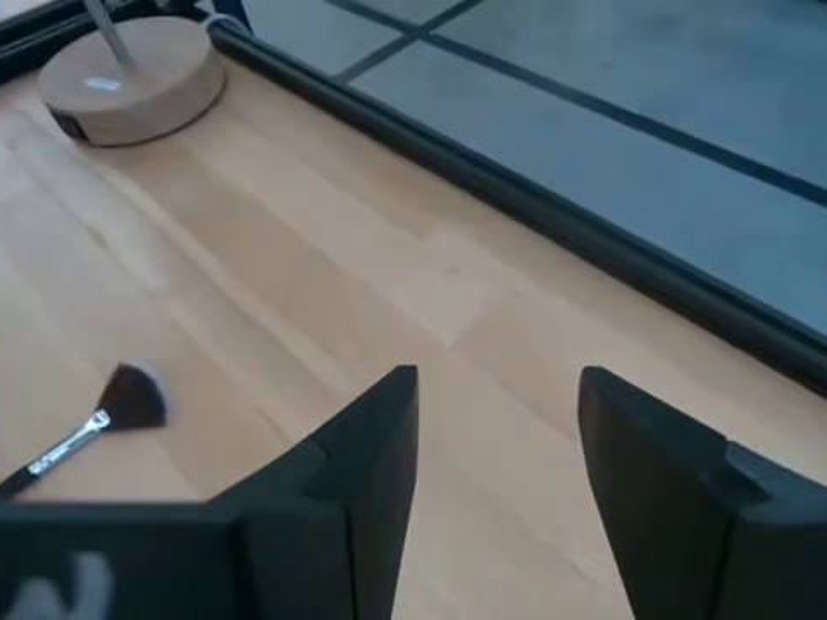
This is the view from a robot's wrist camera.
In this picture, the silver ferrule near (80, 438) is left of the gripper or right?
Left
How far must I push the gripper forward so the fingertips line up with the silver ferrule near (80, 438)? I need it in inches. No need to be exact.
6 inches
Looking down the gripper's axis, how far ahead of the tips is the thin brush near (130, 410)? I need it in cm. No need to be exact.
17 centimeters
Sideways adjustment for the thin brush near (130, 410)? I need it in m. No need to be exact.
Left: 0.18 meters
